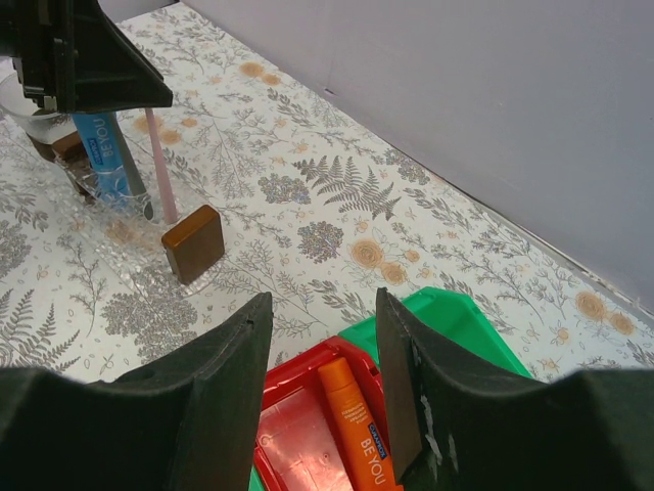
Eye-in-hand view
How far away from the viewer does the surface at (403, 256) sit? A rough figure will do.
It's 20 inches away.

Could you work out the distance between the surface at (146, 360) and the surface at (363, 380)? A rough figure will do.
Roughly 8 inches.

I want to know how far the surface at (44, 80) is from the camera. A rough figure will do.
Approximately 10 inches.

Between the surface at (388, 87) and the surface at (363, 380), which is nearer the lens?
The closer one is the surface at (363, 380).

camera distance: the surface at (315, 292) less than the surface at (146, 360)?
Nope.

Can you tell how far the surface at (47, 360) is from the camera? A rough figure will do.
I'd say 15 inches.

